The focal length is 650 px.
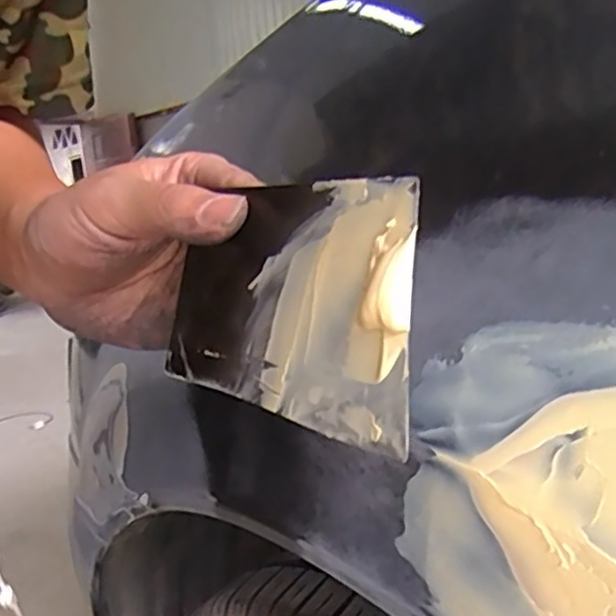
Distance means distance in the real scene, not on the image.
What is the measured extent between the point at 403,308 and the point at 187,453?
0.281 meters

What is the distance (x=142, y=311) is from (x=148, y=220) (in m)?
0.060

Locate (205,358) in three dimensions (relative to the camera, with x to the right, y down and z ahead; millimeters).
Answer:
(-39, 19, 247)

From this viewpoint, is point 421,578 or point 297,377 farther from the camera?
point 421,578

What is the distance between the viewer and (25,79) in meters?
0.381

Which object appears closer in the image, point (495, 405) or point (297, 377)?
point (297, 377)

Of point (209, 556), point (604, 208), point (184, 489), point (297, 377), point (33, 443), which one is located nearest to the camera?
point (297, 377)

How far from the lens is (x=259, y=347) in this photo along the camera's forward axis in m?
0.220

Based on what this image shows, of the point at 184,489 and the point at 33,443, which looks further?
the point at 33,443

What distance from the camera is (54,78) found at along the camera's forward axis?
0.381 meters

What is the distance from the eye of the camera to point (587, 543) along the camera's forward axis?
21.1 centimetres

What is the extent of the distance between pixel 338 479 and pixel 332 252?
14.3cm

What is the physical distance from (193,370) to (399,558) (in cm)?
11.9

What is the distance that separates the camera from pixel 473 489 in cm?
24.1

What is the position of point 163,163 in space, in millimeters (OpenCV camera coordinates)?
(-59, -59, 267)

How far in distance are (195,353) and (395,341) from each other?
0.103 meters

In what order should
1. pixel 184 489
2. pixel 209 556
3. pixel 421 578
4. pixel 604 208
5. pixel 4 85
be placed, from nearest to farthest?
pixel 604 208, pixel 421 578, pixel 4 85, pixel 184 489, pixel 209 556

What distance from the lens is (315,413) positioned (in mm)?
201

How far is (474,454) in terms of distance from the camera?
241mm

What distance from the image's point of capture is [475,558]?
245mm

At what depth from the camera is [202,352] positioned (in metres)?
0.248

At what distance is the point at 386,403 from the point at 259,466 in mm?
186

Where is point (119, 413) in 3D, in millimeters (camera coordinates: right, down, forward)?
(-147, 82, 507)
